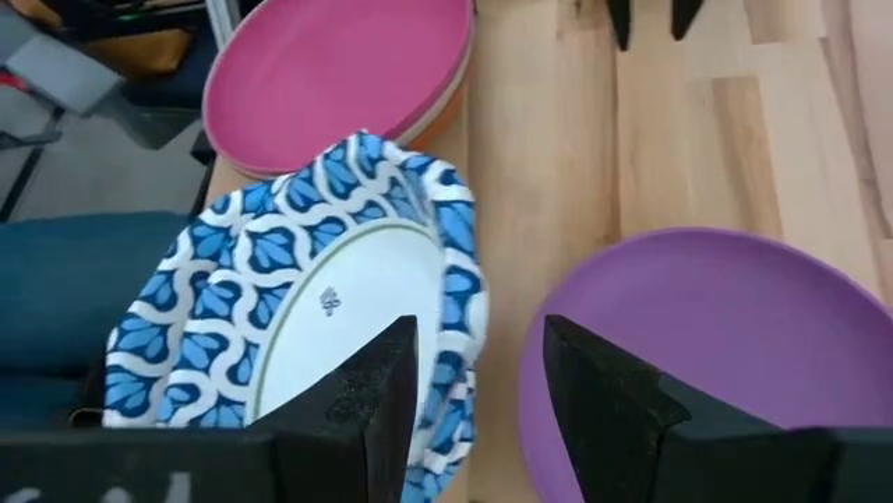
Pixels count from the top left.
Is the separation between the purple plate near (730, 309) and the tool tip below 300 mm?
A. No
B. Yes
B
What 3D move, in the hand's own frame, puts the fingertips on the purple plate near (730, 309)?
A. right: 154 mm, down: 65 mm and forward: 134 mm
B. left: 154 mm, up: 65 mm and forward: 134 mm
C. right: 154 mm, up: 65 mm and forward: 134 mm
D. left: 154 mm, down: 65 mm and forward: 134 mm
A
